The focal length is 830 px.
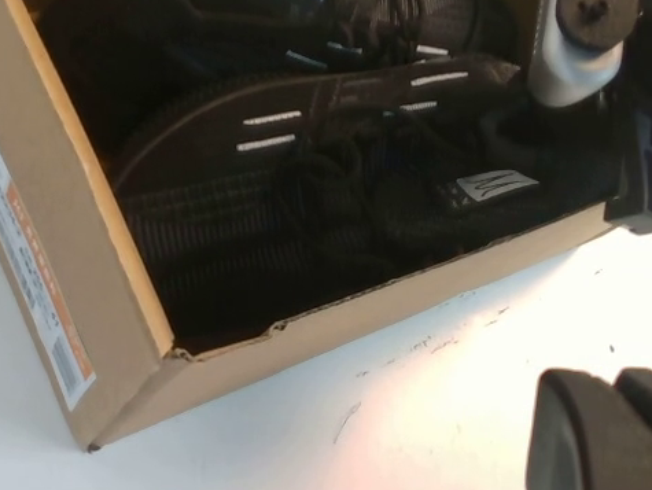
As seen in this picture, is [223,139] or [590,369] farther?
[590,369]

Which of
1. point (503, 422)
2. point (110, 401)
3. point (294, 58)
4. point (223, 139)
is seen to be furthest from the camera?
point (503, 422)

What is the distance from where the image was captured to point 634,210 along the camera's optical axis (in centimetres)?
32.3

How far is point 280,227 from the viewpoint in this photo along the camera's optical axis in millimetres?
332

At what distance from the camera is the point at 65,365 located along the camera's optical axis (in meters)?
0.304

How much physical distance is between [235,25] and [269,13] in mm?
17

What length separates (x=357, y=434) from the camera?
1.284ft

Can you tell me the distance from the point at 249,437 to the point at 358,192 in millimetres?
120

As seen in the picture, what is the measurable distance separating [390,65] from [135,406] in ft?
0.713

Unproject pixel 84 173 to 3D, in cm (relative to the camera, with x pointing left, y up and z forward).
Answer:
(6.3, 1.9, 21.6)

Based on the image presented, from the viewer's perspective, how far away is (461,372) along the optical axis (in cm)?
43.3

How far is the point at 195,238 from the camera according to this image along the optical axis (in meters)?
0.322

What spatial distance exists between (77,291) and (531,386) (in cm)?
27.5

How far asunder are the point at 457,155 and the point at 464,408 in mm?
134

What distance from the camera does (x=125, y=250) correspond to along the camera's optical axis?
213 millimetres

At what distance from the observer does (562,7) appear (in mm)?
263

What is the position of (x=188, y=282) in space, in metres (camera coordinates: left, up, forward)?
(0.053, -0.014, 0.320)

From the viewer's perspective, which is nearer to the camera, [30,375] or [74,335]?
[74,335]

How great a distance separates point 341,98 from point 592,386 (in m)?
0.256

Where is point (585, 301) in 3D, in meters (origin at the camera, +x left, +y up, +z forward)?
(-0.150, -0.033, 0.493)

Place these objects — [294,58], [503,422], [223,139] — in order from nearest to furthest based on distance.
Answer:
[223,139], [294,58], [503,422]

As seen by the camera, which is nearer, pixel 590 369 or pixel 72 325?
pixel 72 325

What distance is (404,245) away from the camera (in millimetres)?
337
